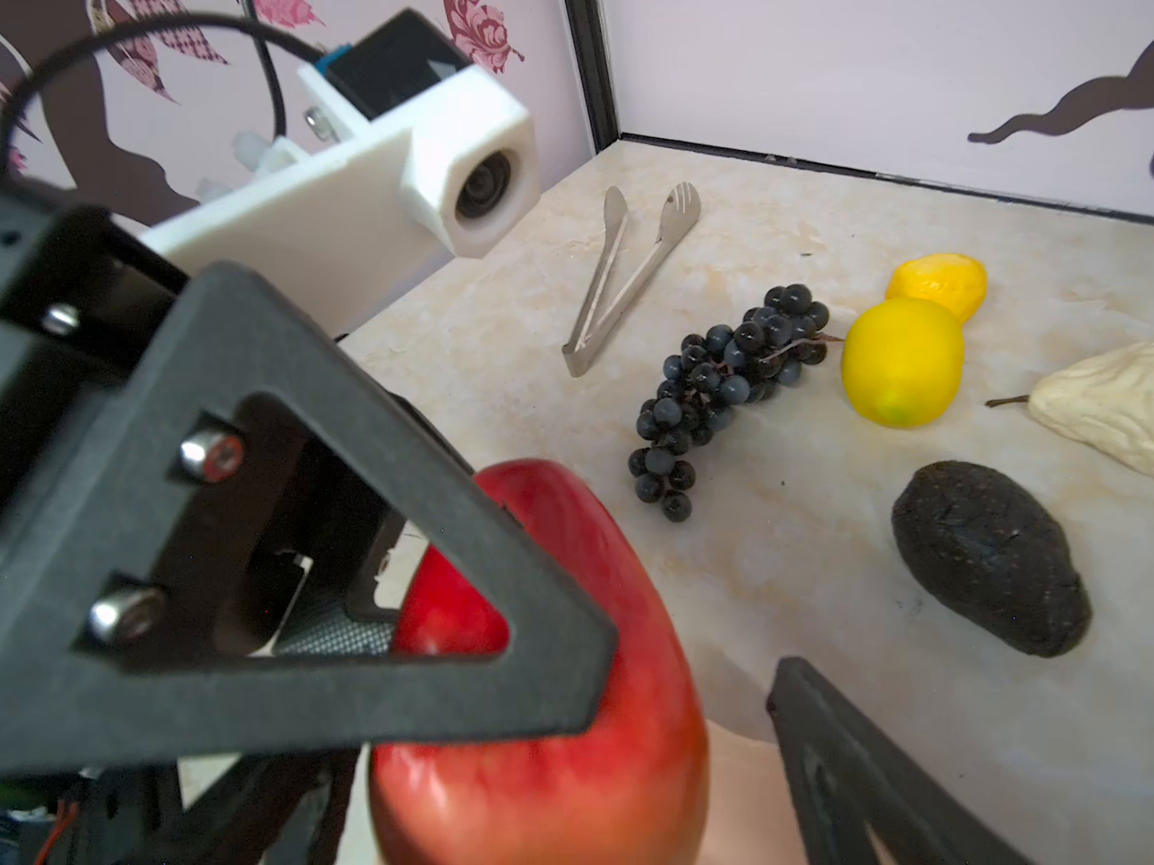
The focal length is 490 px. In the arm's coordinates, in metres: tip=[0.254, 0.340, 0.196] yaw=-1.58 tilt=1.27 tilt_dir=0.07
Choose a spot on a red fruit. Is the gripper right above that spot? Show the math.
Red fruit: at (597, 797)
Where the gripper would land: (560, 686)
Gap right in the image ≈ 0.010 m
Gap up in the image ≈ -0.019 m
Image right, in the arm's axes = (cos(yaw), sin(yaw)) = (cos(-1.58), sin(-1.58)) = (-0.009, -1.000)
Image up, in the arm's axes = (-sin(yaw), cos(yaw)) = (1.000, -0.009)
Move = gap right * image right + gap up * image up = 0.010 * (-0.009, -1.000) + (-0.019) * (1.000, -0.009) = (-0.019, -0.010) m
Goal = tip + move = (0.254, 0.340) + (-0.019, -0.010) = (0.235, 0.330) m
Length of the move = sqrt((-0.019)^2 + (-0.010)^2) = 0.021 m
Lined up (within 0.02 m)? 0.021 >= 0.02, so no
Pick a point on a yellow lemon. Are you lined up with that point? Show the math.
Yellow lemon: at (905, 344)
Where the gripper would land: (560, 686)
Gap right in the image ≈ 0.170 m
Gap up in the image ≈ 0.184 m
Image right, in the arm's axes = (cos(yaw), sin(yaw)) = (cos(-1.58), sin(-1.58)) = (-0.009, -1.000)
Image up, in the arm's axes = (-sin(yaw), cos(yaw)) = (1.000, -0.009)
Move = gap right * image right + gap up * image up = 0.170 * (-0.009, -1.000) + 0.184 * (1.000, -0.009) = (0.182, -0.172) m
Goal = tip + move = (0.254, 0.340) + (0.182, -0.172) = (0.436, 0.168) m
Length of the move = sqrt(0.182^2 + (-0.172)^2) = 0.250 m
Lined up (within 0.02 m)? 0.250 >= 0.02, so no
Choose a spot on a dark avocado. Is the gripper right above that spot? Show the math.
Dark avocado: at (982, 545)
Where the gripper would land: (560, 686)
Gap right in the image ≈ 0.151 m
Gap up in the image ≈ 0.074 m
Image right, in the arm's axes = (cos(yaw), sin(yaw)) = (cos(-1.58), sin(-1.58)) = (-0.009, -1.000)
Image up, in the arm's axes = (-sin(yaw), cos(yaw)) = (1.000, -0.009)
Move = gap right * image right + gap up * image up = 0.151 * (-0.009, -1.000) + 0.074 * (1.000, -0.009) = (0.073, -0.152) m
Goal = tip + move = (0.254, 0.340) + (0.073, -0.152) = (0.327, 0.188) m
Length of the move = sqrt(0.073^2 + (-0.152)^2) = 0.169 m
Lined up (within 0.02 m)? 0.169 >= 0.02, so no
